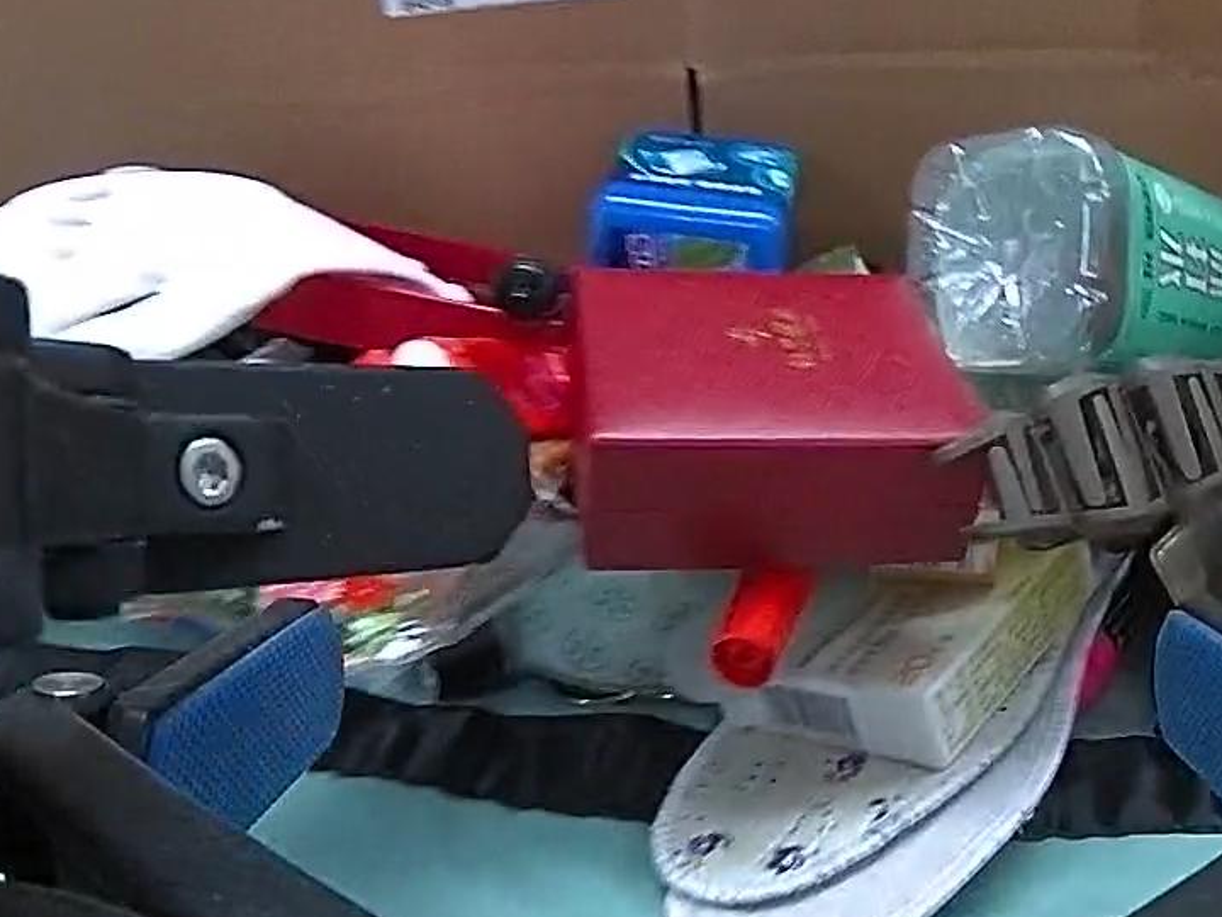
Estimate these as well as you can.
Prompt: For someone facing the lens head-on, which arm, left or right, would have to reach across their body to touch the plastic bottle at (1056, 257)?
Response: right

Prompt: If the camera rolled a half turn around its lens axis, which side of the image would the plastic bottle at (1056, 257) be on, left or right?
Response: left

